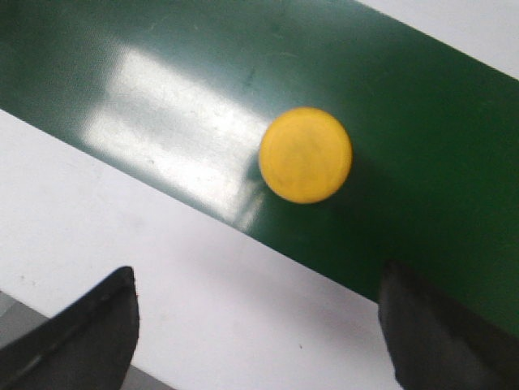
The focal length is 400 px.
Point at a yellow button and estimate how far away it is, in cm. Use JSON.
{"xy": [305, 150], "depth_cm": 17.1}
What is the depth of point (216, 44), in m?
0.233
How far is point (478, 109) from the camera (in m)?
0.225
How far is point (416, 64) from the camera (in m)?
0.226
